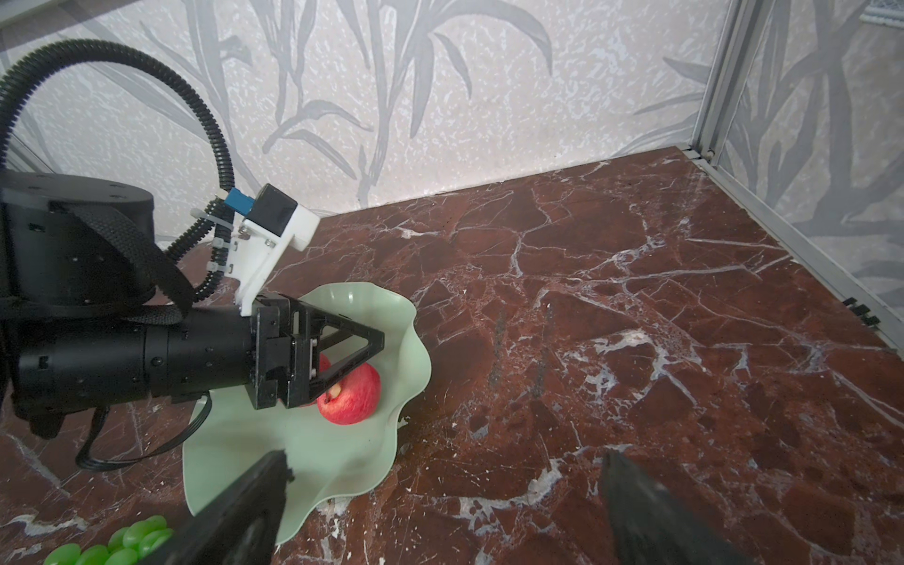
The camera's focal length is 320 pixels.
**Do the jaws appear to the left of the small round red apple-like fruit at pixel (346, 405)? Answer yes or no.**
no

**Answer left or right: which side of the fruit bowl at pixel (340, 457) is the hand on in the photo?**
right

